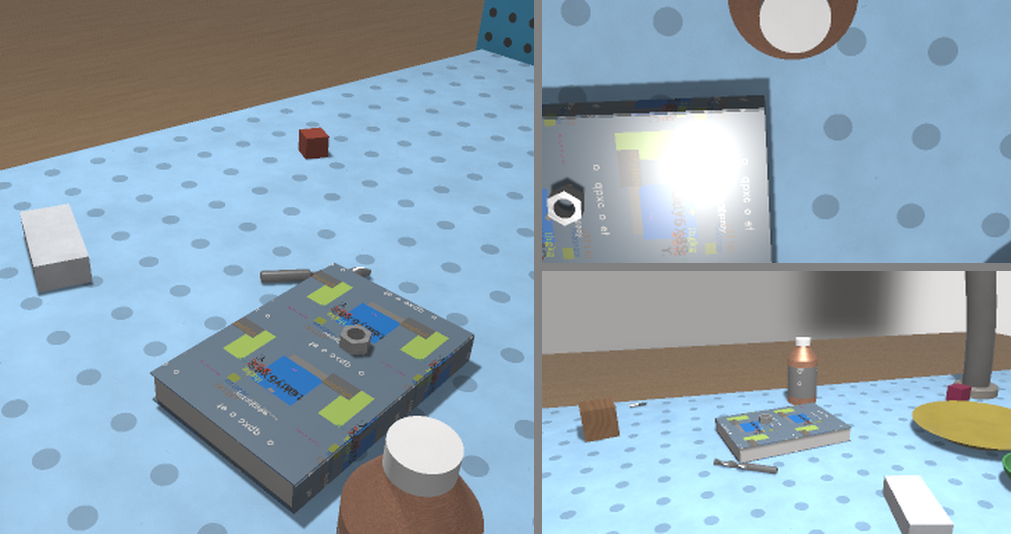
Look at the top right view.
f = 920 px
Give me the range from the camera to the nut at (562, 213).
52.8 centimeters

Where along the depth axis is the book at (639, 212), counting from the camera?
53.4 centimeters

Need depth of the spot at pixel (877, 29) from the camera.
52.1 centimeters

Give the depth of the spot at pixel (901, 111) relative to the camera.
53.9 centimeters

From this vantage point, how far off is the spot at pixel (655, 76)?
53.0 centimeters

